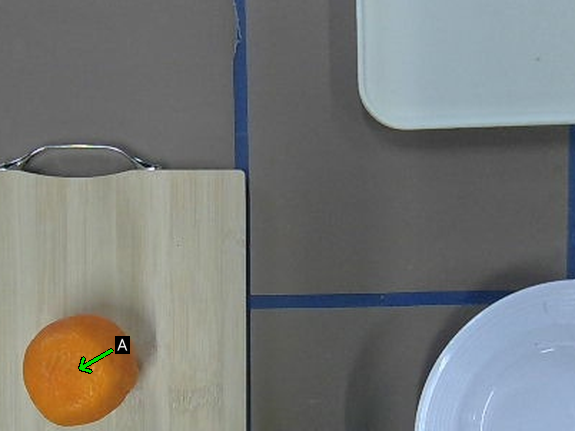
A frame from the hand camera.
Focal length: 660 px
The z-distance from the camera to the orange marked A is 418 mm.
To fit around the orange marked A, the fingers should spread 74 mm.
